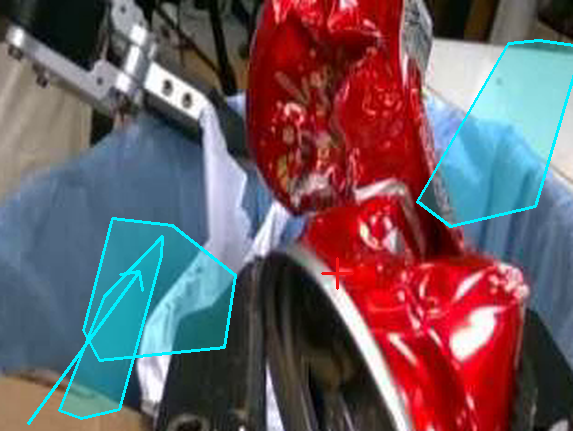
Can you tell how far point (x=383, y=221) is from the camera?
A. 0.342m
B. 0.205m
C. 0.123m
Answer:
C.
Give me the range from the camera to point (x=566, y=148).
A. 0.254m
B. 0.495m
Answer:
B.
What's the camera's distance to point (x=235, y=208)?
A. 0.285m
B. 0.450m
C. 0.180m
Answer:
A.
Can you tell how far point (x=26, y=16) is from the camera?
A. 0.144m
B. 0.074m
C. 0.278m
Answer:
C.
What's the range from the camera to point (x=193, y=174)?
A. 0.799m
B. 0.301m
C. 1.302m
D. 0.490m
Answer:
B.
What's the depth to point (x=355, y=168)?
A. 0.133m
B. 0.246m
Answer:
A.
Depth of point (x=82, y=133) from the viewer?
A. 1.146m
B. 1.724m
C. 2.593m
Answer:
A.
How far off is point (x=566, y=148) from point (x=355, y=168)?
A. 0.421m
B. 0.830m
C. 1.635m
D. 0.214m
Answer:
A.
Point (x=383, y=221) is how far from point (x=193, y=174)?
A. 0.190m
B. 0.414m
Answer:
A.
